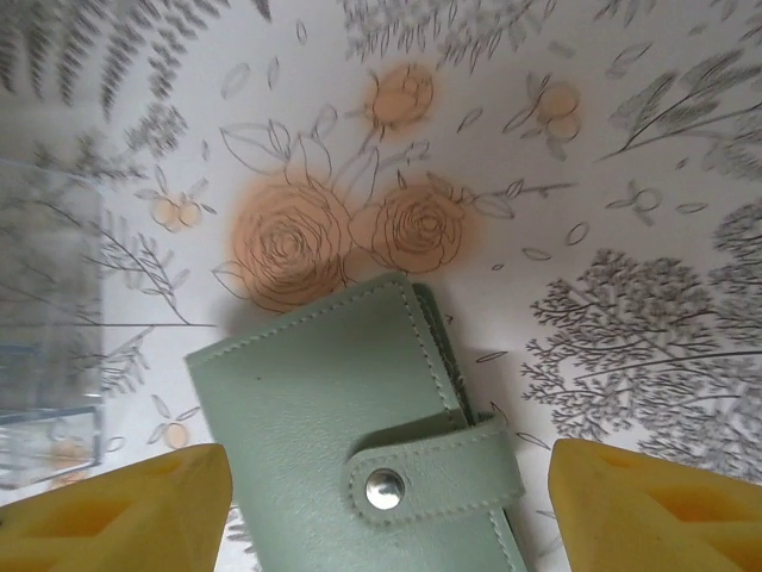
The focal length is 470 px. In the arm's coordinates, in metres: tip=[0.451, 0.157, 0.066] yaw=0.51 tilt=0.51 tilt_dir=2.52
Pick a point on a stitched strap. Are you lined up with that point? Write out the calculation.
Stitched strap: at (458, 473)
Going straight down, the gripper lands at: (411, 428)
Offset right in the image ≈ 0.011 m
Offset up in the image ≈ -0.011 m
Image right, in the arm's axes = (cos(yaw), sin(yaw)) = (cos(0.51), sin(0.51)) = (0.873, 0.488)
Image up, in the arm's axes = (-sin(yaw), cos(yaw)) = (-0.488, 0.873)
Move = offset right × image right + offset up × image up = 0.011 × (0.873, 0.488) + (-0.011) × (-0.488, 0.873) = (0.015, -0.004) m
Target = tip + move = (0.451, 0.157) + (0.015, -0.004) = (0.466, 0.153) m
Distance to move = √(0.015² + (-0.004)²) = 0.016 m
Lined up (within 0.02 m)? 0.016 < 0.02, so yes
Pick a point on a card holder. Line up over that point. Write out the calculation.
Card holder: at (366, 467)
Going straight down, the gripper lands at: (411, 428)
Offset right in the image ≈ -0.011 m
Offset up in the image ≈ -0.010 m
Image right, in the arm's axes = (cos(yaw), sin(yaw)) = (cos(0.51), sin(0.51)) = (0.873, 0.488)
Image up, in the arm's axes = (-sin(yaw), cos(yaw)) = (-0.488, 0.873)
Move = offset right × image right + offset up × image up = -0.011 × (0.873, 0.488) + (-0.010) × (-0.488, 0.873) = (-0.005, -0.014) m
Target = tip + move = (0.451, 0.157) + (-0.005, -0.014) = (0.446, 0.143) m
Distance to move = √((-0.005)² + (-0.014)²) = 0.015 m
Lined up to begin with (within 0.02 m)? 0.015 < 0.02, so yes
